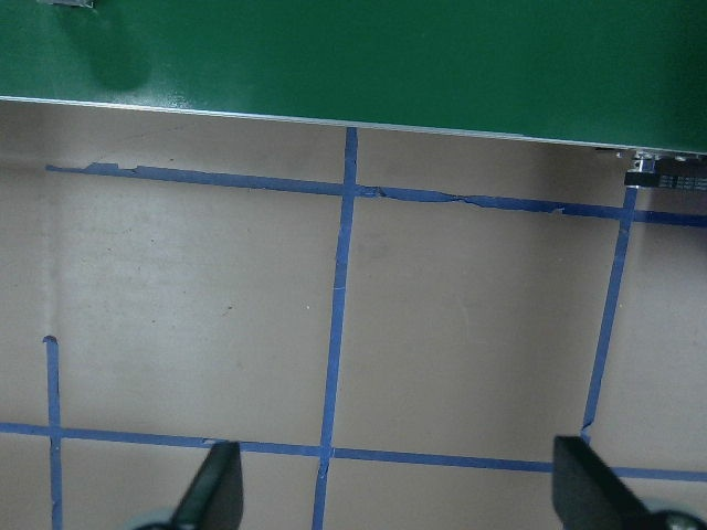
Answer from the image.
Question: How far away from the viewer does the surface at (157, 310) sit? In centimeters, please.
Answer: 44.6 centimeters.

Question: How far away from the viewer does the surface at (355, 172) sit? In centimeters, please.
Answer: 42.7 centimeters.

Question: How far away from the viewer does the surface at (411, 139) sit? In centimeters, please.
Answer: 42.3 centimeters.

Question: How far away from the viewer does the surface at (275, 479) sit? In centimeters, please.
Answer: 47.8 centimeters.

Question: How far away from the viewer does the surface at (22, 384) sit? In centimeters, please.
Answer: 45.6 centimeters.

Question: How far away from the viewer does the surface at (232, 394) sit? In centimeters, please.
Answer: 46.2 centimeters.

